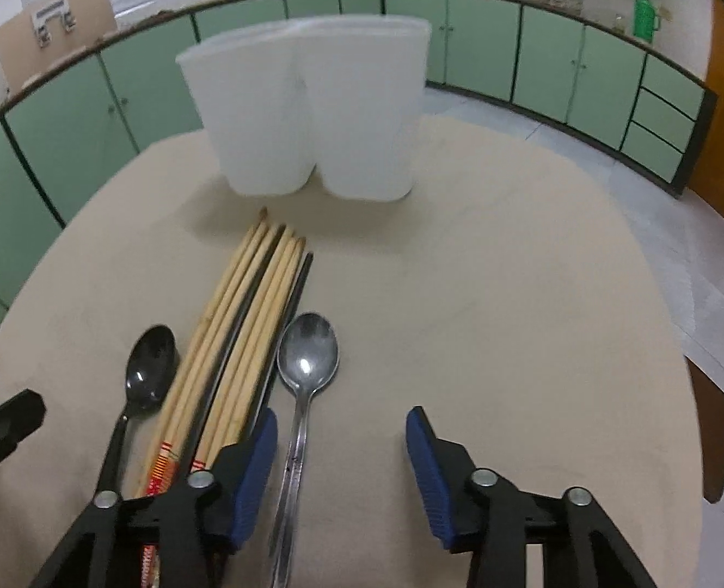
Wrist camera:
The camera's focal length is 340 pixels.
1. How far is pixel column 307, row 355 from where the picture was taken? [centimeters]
approx. 14.6 cm
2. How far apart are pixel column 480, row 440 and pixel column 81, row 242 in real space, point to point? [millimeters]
approx. 352 mm
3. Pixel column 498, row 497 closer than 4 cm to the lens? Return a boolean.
false
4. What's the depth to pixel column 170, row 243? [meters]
approx. 0.211 m
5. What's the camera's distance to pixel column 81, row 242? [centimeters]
approx. 23.3 cm
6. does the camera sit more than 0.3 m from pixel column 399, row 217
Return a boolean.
false
